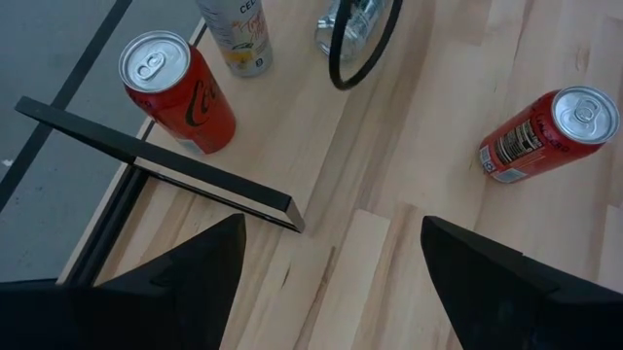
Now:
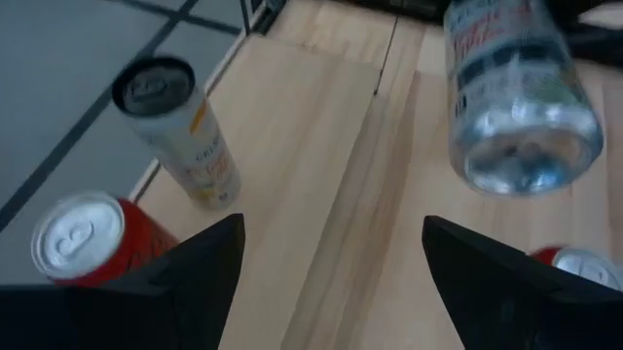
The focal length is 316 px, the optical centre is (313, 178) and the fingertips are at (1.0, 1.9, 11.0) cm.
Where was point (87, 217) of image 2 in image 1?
[161, 50]
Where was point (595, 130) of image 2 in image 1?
out of view
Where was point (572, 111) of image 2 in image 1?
out of view
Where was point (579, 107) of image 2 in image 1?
out of view
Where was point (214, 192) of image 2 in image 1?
[251, 55]
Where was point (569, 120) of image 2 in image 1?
out of view
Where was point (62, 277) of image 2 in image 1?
[137, 90]
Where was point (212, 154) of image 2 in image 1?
[253, 7]
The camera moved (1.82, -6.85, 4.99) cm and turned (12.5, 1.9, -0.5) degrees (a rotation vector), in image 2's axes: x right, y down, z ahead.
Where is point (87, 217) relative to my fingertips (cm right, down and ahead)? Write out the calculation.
Match in image 1: (161, 50)
Lens distortion: small
Corrected for the turn = (161, 50) rotated by (-12.5, -1.9, 0.5) degrees = (158, 122)
Shift in y = 122 - 217 = -95 px
Pixels from centre = 122 - 178 = -56 px
Depth = (focal length · move down - pixels from centre · move ahead) / shift = (316 · (-6.85) - (-56) · 4.99) / (-95) = (-2164.6 - (-279.44)) / (-95) = -1885.16 / (-95) = 19.8 cm
Right of the camera ≈ -14.4 cm
Down from the camera ≈ 2.5 cm
From the fingertips = (right, down, depth) - fingertips = (-14.4, 2.5, 19.8) - (1.0, 1.9, 11.0) = (-15.4, 0.6, 8.8) cm
Between the fingers? no
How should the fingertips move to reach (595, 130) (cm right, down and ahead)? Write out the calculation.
Match in image 1: out of view, so can't triangulate
Depth by eye ≈ 11.8 cm
Right of the camera ≈ 10.7 cm
Down from the camera ≈ -1.8 cm
From the fingertips = (right, down, depth) - fingertips = (10.7, -1.8, 11.8) - (1.0, 1.9, 11.0) = (9.7, -3.7, 0.8) cm
Between the fingers? no
